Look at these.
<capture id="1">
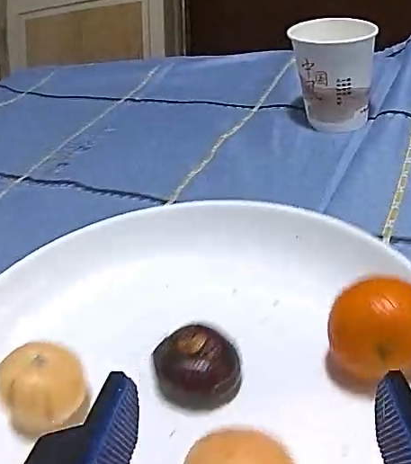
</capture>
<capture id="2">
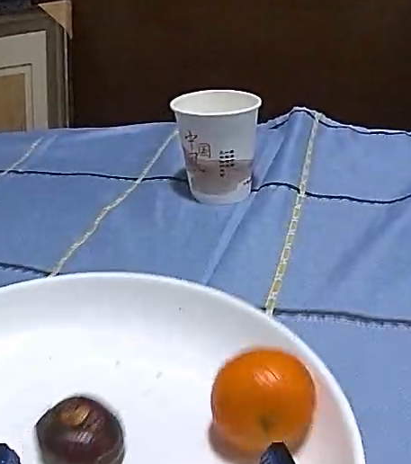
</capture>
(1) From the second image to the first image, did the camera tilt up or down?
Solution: down
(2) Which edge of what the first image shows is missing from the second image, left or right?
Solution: left
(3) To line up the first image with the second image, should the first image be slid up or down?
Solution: down
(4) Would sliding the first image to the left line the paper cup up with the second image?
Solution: yes
